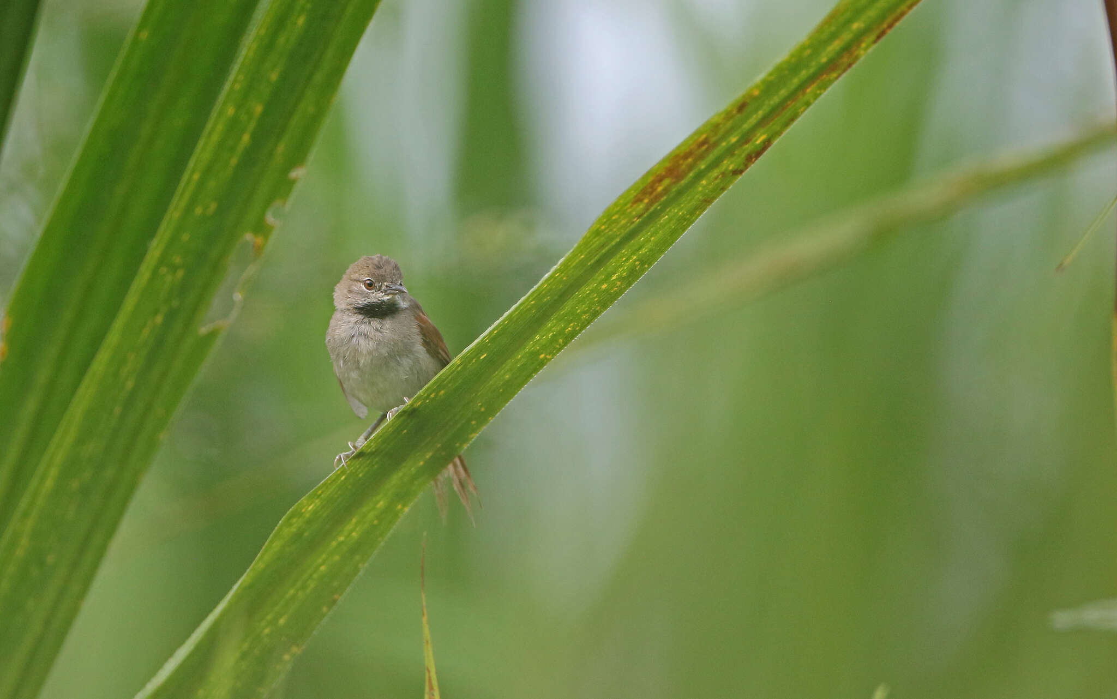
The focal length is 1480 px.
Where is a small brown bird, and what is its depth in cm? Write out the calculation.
Pixel: (386, 353)
Edge pixels: (355, 261), (443, 511)
Apparent size = sqrt((443 - 355)^2 + (511 - 261)^2) = 265 px
True size ≈ 11.3 cm
Distance from the camera = focal length * true size / apparent size = 1480 * 11.3 / 265 = 63.1 cm
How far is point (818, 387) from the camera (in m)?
0.602
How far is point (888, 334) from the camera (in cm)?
60.9
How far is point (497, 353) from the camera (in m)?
0.379
